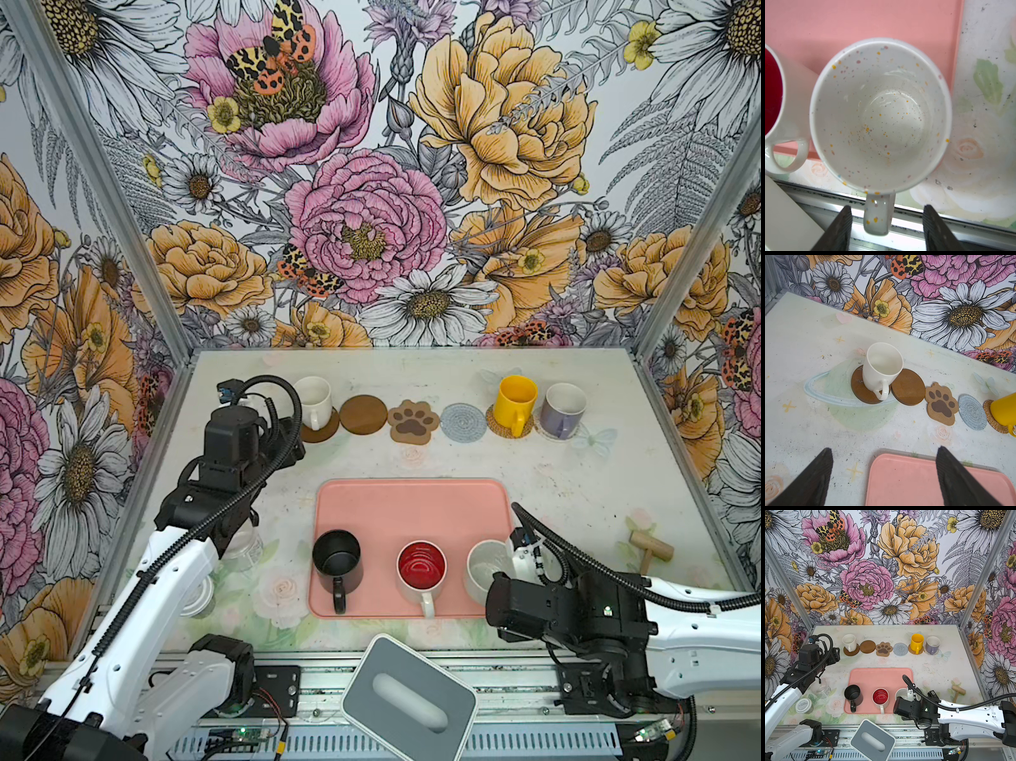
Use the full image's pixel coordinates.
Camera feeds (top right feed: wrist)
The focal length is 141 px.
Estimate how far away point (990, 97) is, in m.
0.16
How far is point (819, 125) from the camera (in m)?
0.10
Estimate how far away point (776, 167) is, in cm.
13.6
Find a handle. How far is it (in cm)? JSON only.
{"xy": [877, 217], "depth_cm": 9.6}
